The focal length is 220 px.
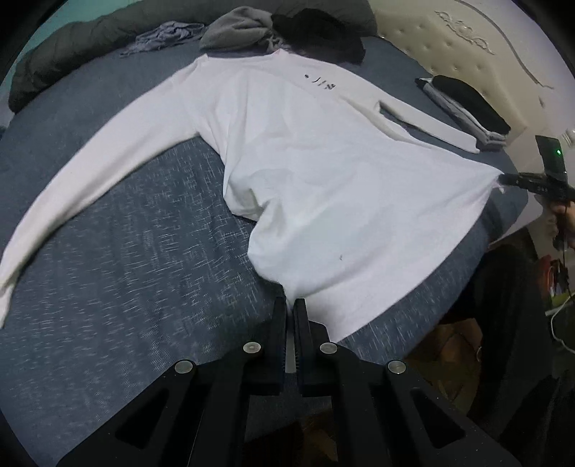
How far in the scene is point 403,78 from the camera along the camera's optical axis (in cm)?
61.4

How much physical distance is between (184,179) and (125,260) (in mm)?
121

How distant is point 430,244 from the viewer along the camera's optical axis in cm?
22.3

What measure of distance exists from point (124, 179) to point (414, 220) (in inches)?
14.64

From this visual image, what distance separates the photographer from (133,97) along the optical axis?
0.973 feet

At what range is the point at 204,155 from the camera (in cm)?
26.7

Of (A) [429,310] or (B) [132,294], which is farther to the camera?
(A) [429,310]

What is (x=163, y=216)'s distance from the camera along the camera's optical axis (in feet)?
0.74

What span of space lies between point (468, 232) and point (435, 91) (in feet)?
2.13

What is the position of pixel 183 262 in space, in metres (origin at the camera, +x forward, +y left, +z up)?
(0.212, 0.107, -0.019)

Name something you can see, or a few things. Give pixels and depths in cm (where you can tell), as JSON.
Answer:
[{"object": "white long-sleeved shirt", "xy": [306, 172]}, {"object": "bed", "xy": [125, 251], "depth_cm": 19.8}]

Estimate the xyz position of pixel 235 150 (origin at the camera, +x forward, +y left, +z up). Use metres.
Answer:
(0.269, 0.067, 0.123)

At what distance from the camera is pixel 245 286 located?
0.709 feet

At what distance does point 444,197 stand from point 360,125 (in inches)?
7.70

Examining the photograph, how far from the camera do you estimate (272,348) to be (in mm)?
81

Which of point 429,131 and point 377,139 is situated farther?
point 429,131

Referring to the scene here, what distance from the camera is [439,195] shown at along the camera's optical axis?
269 millimetres

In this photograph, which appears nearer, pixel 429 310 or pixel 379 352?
pixel 379 352
